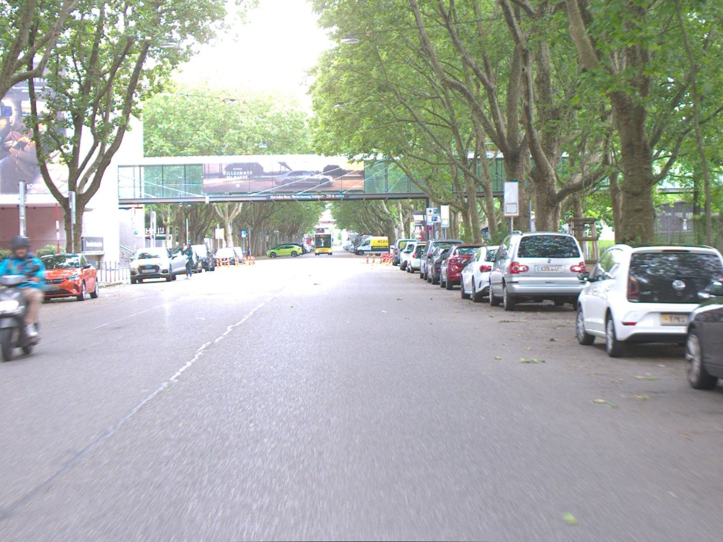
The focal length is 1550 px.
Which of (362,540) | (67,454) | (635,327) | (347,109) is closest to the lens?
(362,540)

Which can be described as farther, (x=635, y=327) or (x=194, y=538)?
(x=635, y=327)

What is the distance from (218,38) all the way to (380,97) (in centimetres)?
1293

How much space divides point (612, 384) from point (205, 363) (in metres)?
5.17

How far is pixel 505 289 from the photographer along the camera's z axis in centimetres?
3622

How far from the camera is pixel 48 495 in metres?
9.35

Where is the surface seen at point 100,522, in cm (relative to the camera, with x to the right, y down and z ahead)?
(-140, 134, 829)

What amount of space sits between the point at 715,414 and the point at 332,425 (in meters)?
3.42

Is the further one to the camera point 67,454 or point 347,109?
point 347,109

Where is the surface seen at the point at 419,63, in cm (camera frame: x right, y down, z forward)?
(284, -1012, 7582)

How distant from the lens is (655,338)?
1939cm

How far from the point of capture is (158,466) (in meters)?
10.3

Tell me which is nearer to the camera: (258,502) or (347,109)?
(258,502)

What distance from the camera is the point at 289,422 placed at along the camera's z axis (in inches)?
501

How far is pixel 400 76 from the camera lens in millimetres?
68959

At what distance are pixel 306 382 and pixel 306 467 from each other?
5.76 m

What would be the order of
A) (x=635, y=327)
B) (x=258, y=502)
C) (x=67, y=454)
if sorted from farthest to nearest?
(x=635, y=327)
(x=67, y=454)
(x=258, y=502)

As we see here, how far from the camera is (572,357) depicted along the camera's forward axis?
773 inches

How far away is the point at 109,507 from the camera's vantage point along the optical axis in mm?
8724

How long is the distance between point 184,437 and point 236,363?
690cm

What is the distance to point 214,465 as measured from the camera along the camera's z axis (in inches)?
405

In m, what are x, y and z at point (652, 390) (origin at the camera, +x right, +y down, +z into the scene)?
(2.90, 1.19, 15.45)

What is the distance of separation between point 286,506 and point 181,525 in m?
0.71
